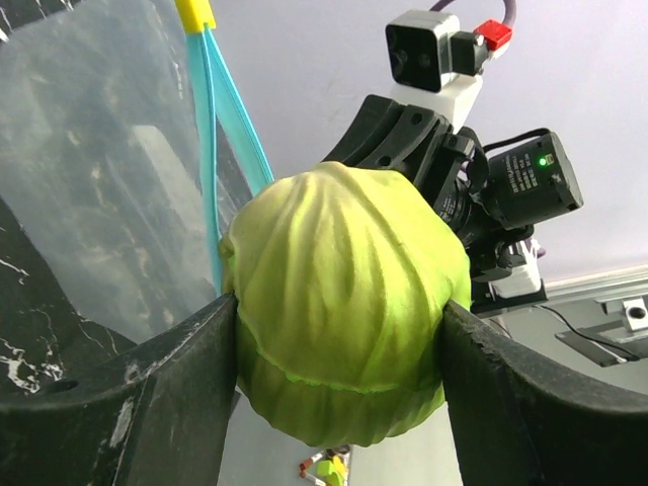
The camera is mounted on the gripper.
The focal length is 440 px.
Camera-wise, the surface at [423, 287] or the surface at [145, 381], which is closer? surface at [145, 381]
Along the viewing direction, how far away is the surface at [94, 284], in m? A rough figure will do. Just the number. 0.42
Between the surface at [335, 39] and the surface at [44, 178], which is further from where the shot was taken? surface at [335, 39]
